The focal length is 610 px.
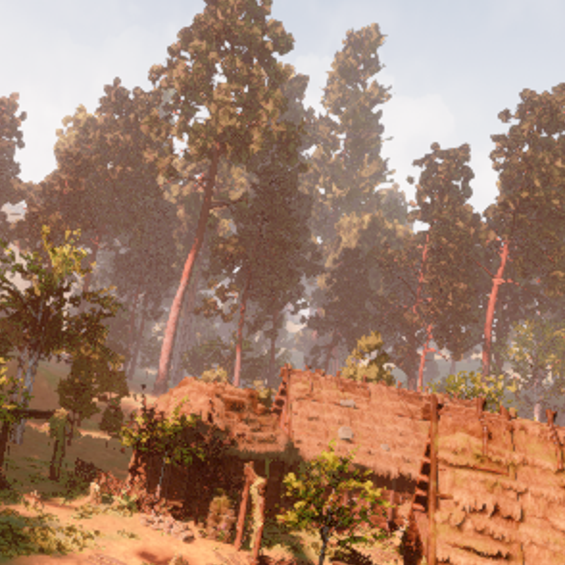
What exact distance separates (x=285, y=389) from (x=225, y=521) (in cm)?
1369

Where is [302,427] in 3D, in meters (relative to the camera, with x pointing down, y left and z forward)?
(8.45, -0.80, 37.32)

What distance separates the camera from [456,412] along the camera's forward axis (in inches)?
838

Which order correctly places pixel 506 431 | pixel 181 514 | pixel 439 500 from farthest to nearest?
pixel 181 514
pixel 506 431
pixel 439 500

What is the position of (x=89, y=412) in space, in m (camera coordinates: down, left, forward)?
(9.31, 14.05, 42.65)

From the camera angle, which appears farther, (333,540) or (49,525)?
(333,540)

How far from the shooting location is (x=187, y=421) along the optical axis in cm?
3082

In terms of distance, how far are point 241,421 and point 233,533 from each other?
5.93 meters

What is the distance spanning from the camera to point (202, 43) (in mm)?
68850

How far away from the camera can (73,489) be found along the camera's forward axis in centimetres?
3078

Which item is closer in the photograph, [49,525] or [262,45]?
[49,525]

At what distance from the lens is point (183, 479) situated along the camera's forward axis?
31716 mm

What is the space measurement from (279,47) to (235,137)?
12130 mm

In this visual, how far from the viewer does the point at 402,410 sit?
1600 inches

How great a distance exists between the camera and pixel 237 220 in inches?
2886

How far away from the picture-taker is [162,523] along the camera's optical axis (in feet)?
90.0

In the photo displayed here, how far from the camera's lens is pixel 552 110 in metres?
76.0

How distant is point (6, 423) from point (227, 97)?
157 ft

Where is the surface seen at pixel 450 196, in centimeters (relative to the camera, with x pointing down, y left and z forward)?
(-1041, -1907, 7874)

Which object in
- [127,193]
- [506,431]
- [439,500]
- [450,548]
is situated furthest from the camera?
[127,193]

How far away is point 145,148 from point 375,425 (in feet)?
163

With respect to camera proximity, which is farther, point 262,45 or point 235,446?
point 262,45

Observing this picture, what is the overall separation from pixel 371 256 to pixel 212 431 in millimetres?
50955
